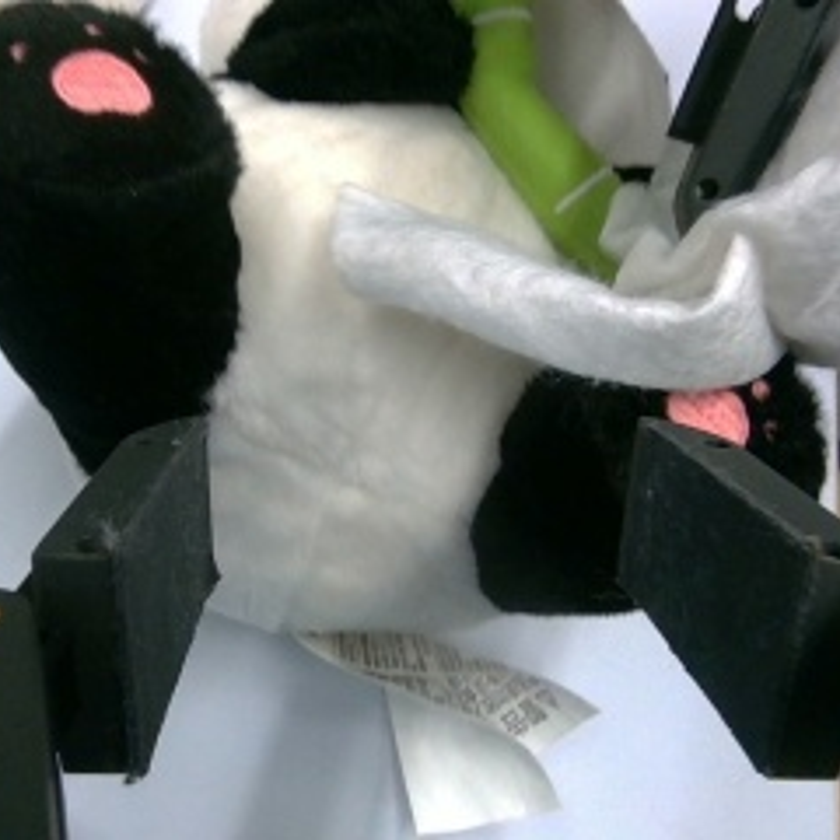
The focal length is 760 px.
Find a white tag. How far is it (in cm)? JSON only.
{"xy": [453, 684], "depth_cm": 20.1}
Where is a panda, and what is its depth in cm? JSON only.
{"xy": [348, 390], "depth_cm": 13.5}
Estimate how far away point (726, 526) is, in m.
0.074
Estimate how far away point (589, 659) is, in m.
0.212
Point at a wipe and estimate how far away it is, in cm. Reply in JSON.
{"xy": [523, 288], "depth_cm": 11.1}
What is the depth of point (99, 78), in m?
0.117
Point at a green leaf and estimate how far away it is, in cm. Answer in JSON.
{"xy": [523, 120], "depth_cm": 14.8}
